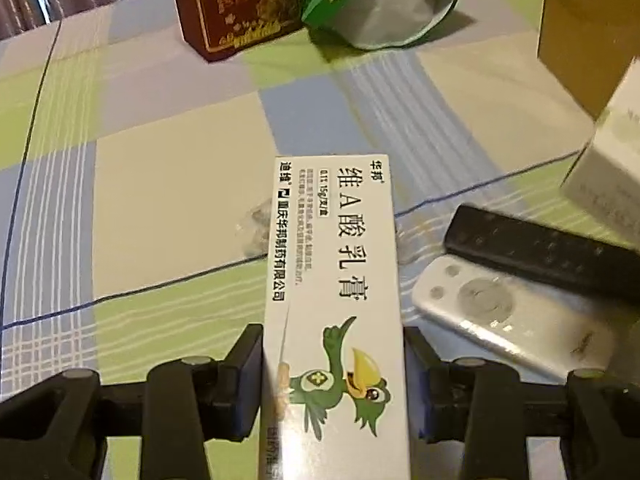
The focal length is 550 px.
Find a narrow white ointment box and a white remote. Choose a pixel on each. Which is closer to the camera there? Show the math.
Narrow white ointment box: pixel (333, 351), depth ≈ 13.3 cm
White remote: pixel (520, 321), depth ≈ 26.1 cm
Compare the depths: 13.3 < 26.1
Closer: narrow white ointment box
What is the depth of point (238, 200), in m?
0.35
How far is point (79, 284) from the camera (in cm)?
31.2
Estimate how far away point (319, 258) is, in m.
0.15
